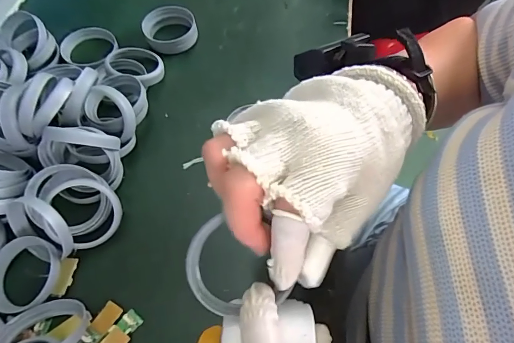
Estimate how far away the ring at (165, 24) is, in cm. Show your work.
Edges: (141, 30), (198, 30)
True span ≈ 6.5 cm
Span in pixels = 198 - 141 = 57 px
Focal length ≈ 370 px
Distance = focal length * true span / span in pixels = 370 * 6.5 / 57 = 42.2 cm
